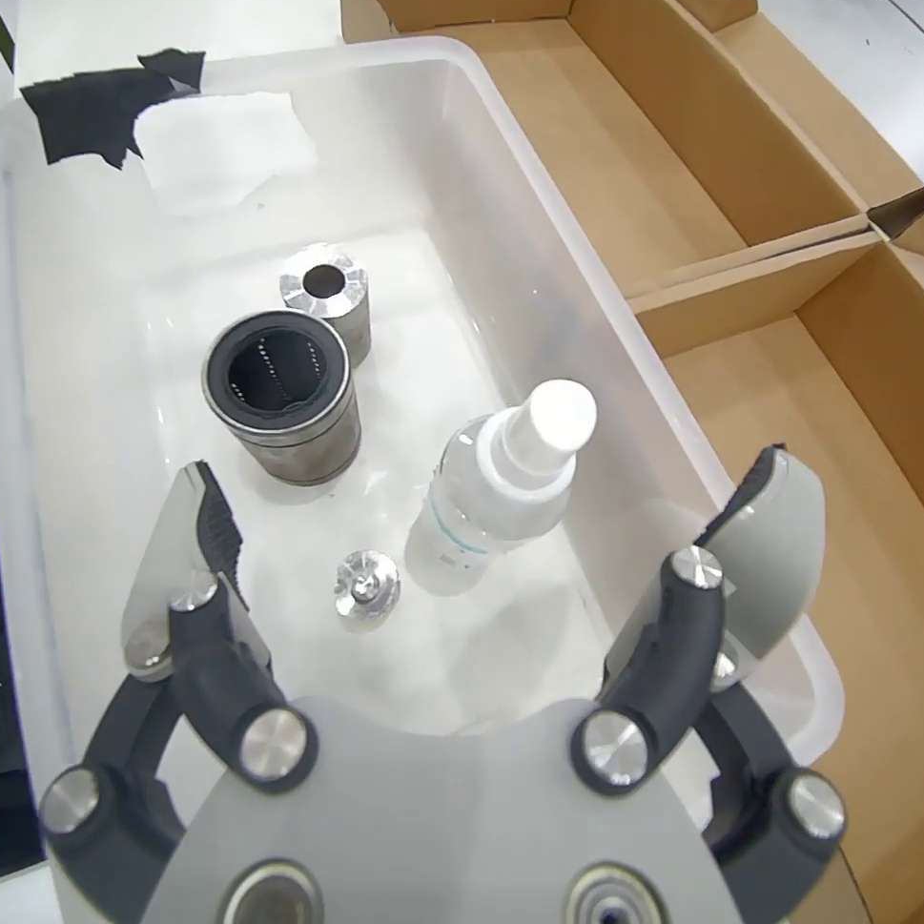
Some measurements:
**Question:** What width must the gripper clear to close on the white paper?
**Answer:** 47 millimeters

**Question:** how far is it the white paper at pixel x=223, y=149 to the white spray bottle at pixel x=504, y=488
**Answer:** 198 millimeters

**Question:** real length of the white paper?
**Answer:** 70 millimeters

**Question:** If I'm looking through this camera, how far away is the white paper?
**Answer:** 196 millimeters

